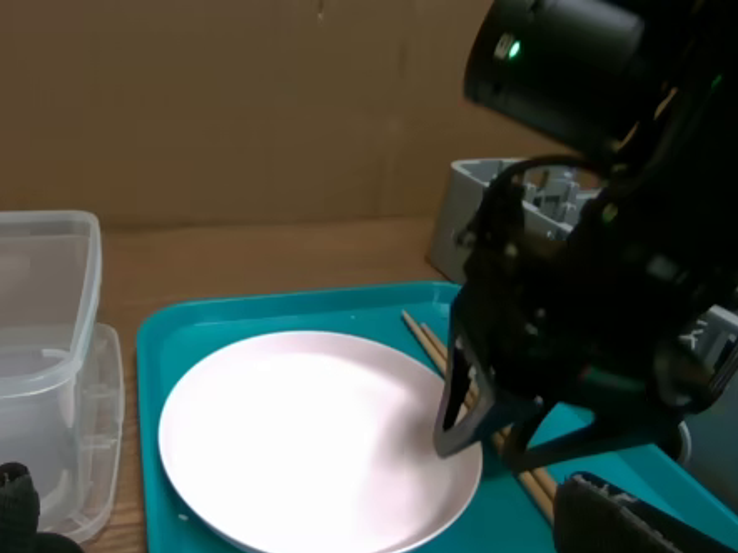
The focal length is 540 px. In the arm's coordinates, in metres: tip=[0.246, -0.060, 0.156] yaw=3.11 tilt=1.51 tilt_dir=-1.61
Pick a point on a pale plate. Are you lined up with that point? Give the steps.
Pale plate: at (306, 468)
Where the gripper would land if lowered vertically: below the image
Gap right in the image ≈ 0.017 m
Gap up in the image ≈ 0.159 m
Image right, in the arm's axes = (cos(yaw), sin(yaw)) = (cos(3.11), sin(3.11)) = (-1.000, 0.032)
Image up, in the arm's axes = (-sin(yaw), cos(yaw)) = (-0.032, -1.000)
Move = gap right × image right + gap up × image up = 0.017 × (-1.000, 0.032) + 0.159 × (-0.032, -1.000) = (-0.022, -0.158) m
Goal = tip + move = (0.246, -0.060) + (-0.022, -0.158) = (0.224, -0.218) m
Length of the move = √((-0.022)² + (-0.158)²) = 0.160 m
Lined up (within 0.02 m)? 0.160 ≥ 0.02, so no
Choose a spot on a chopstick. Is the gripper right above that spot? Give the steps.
Chopstick: at (543, 483)
Where the gripper would land if lowered vertically: below the image
Gap right in the image ≈ 0.154 m
Gap up in the image ≈ 0.154 m
Image right, in the arm's axes = (cos(yaw), sin(yaw)) = (cos(3.11), sin(3.11)) = (-1.000, 0.032)
Image up, in the arm's axes = (-sin(yaw), cos(yaw)) = (-0.032, -1.000)
Move = gap right × image right + gap up × image up = 0.154 × (-1.000, 0.032) + 0.154 × (-0.032, -1.000) = (-0.159, -0.149) m
Goal = tip + move = (0.246, -0.060) + (-0.159, -0.149) = (0.087, -0.209) m
Length of the move = √((-0.159)² + (-0.149)²) = 0.218 m
Lined up (within 0.02 m)? 0.218 ≥ 0.02, so no
